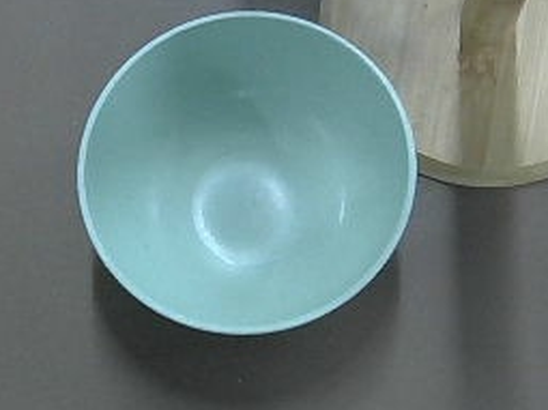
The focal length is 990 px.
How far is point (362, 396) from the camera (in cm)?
43.1
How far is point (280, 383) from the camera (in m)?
0.435
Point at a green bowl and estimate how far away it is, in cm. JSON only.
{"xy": [241, 168], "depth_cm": 44.4}
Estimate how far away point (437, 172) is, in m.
0.444
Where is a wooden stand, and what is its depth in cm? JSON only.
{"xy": [544, 18], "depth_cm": 44.6}
